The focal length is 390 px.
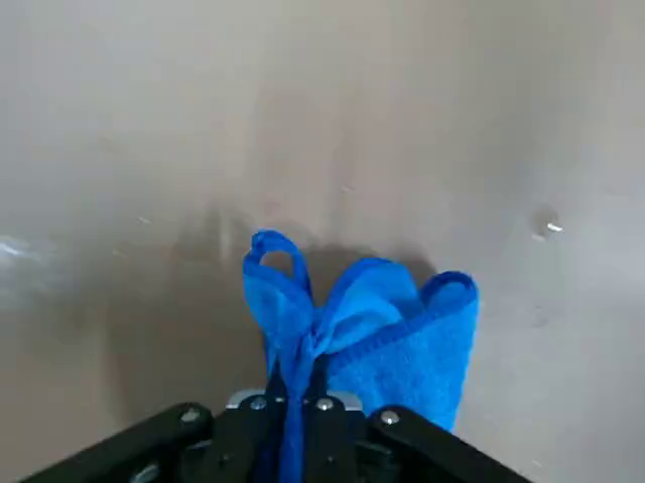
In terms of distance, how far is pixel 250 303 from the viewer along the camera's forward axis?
0.143m

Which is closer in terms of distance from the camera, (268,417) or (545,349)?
(268,417)

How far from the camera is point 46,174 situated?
0.149 meters

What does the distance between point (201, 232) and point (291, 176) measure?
46 millimetres

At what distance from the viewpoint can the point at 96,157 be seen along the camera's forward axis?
15.3cm

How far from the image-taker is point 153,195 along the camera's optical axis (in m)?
0.159

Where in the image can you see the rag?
[376, 330]

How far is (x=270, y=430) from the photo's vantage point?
10.5 cm

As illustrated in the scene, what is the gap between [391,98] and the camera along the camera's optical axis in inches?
7.31

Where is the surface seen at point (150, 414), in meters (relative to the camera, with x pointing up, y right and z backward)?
(-0.071, -0.074, -0.165)

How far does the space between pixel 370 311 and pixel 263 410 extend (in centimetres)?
6.1

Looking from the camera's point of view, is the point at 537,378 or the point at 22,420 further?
the point at 537,378

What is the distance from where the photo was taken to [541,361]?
0.220m

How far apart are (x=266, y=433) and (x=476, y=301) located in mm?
113

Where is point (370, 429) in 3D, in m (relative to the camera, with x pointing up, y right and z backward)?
(-0.048, 0.012, -0.102)

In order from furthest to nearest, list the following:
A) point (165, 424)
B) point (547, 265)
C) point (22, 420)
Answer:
1. point (547, 265)
2. point (22, 420)
3. point (165, 424)

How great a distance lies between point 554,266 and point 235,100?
7.47 inches

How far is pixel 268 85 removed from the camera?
0.558 feet
